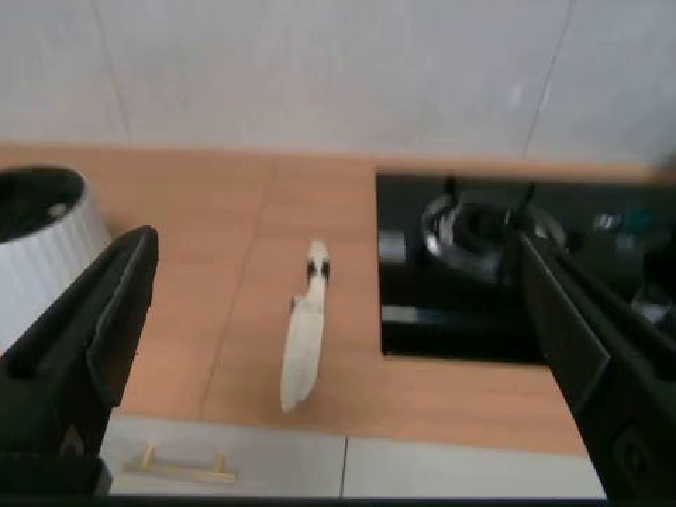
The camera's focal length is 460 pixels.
- closer to camera (the spot at (x=403, y=335) vs the spot at (x=59, y=106)): spot at (x=403, y=335)
- the spot at (x=327, y=162) distance from lens (m): 0.903
- the spot at (x=499, y=179) → the spot at (x=259, y=119) length (m): 0.472
